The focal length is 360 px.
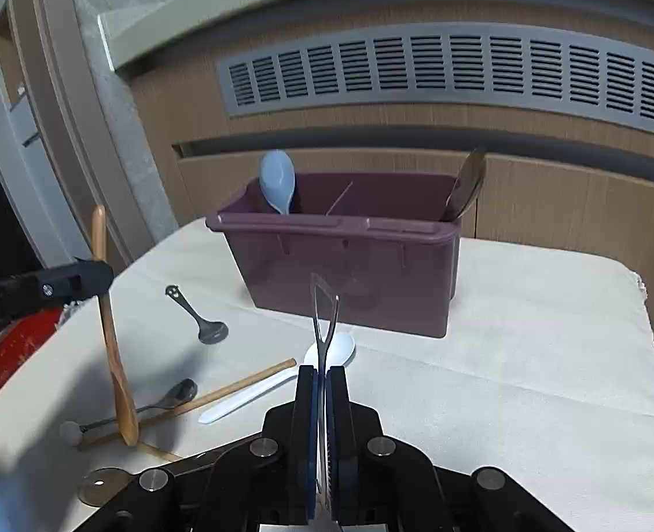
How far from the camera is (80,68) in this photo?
14.49 inches

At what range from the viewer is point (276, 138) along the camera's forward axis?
429mm

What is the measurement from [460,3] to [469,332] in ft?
0.951

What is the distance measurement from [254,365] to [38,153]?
1.684 meters

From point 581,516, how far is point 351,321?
23.1 cm

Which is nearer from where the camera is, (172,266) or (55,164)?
(172,266)

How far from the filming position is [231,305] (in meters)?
0.345

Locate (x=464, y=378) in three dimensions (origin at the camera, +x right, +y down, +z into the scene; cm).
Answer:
(9.8, 7.9, 23.2)

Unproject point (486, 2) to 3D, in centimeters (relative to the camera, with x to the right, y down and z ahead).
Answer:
(14.1, -23.4, 22.8)

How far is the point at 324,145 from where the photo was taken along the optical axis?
408 millimetres

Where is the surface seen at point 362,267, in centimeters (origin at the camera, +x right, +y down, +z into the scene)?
(2.5, 0.1, 25.0)

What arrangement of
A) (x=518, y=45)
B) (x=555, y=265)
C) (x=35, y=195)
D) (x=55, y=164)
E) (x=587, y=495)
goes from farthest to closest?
(x=35, y=195) > (x=55, y=164) > (x=555, y=265) > (x=518, y=45) > (x=587, y=495)

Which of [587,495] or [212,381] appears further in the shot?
[212,381]

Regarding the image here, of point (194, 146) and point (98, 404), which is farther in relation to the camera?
point (194, 146)

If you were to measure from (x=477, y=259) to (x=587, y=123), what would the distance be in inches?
7.11

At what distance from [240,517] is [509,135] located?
0.358 m

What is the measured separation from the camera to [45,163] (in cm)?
123.7

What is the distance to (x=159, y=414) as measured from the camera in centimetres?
24.1

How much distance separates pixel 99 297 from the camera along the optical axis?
6.58 inches

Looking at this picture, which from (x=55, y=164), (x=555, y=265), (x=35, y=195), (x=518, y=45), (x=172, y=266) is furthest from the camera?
(x=35, y=195)

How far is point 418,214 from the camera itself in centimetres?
28.2

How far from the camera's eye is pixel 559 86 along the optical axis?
0.789 feet

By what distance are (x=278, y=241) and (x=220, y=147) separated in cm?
28.8
